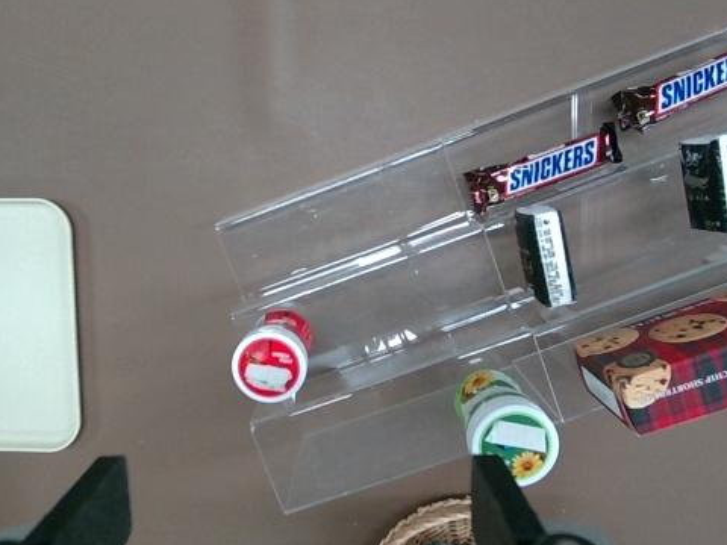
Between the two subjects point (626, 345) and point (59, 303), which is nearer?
point (626, 345)

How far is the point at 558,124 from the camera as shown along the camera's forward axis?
563mm

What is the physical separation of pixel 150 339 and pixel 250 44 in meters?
0.303

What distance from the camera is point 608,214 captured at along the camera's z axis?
1.880ft

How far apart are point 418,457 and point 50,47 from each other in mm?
505

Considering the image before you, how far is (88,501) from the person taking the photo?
120 millimetres

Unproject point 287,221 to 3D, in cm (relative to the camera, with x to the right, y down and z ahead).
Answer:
(-7.3, -4.9, 57.3)

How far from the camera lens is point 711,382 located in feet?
1.231

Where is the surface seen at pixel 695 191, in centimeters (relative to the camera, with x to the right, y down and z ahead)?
(24.8, -6.1, 45.8)

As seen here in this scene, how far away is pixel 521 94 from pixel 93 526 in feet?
1.735

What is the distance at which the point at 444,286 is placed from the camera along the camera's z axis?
59.0cm

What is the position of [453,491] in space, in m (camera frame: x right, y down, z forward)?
(0.092, 0.224, 0.627)

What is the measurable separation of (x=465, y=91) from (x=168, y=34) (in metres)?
0.283

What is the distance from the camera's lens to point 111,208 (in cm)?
57.7

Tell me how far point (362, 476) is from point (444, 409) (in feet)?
0.304

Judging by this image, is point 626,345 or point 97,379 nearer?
point 626,345

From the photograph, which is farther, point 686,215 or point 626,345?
point 686,215

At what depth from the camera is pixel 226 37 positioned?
1.818ft

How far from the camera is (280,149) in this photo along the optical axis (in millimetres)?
567

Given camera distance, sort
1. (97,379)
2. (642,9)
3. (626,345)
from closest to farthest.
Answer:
(626,345) < (642,9) < (97,379)

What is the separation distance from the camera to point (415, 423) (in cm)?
54.6

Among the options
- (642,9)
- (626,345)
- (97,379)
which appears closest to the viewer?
(626,345)

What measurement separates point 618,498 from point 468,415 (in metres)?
0.325
